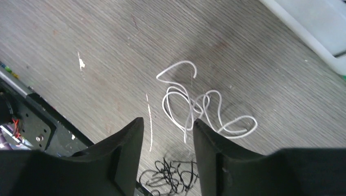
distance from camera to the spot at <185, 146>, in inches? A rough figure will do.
8 inches
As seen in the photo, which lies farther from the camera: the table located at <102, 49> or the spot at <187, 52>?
the table located at <102, 49>
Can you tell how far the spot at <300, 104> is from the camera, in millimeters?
157 millimeters
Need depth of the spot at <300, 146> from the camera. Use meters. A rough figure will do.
0.17 meters
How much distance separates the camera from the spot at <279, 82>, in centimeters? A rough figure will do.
16 centimeters
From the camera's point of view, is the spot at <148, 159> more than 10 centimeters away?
yep
